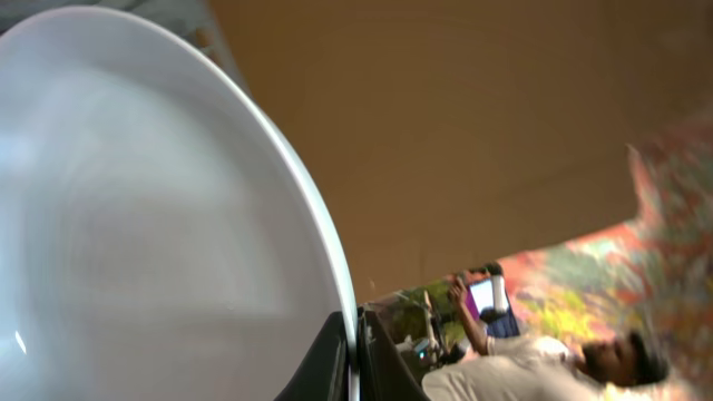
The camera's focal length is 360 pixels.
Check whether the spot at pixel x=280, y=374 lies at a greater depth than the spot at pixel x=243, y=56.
no
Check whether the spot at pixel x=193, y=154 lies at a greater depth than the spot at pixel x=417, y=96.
no
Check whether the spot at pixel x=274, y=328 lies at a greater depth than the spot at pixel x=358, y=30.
no
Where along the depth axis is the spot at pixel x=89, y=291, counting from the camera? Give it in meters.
The spot at pixel x=89, y=291 sits about 0.125 m away.
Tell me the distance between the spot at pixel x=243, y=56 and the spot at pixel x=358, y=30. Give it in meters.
Best guess: 0.214 m.
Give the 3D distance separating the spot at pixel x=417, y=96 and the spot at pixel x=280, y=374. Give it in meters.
Around 0.625 m, point to point.
